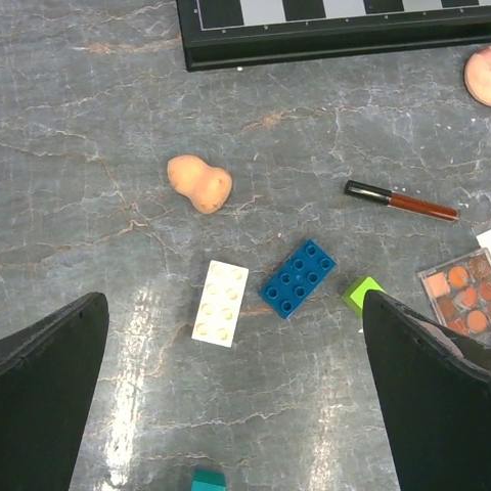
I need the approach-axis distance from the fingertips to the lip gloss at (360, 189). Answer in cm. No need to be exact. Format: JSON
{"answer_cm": 20}
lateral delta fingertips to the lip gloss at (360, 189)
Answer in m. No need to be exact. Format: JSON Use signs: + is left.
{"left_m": -0.11}
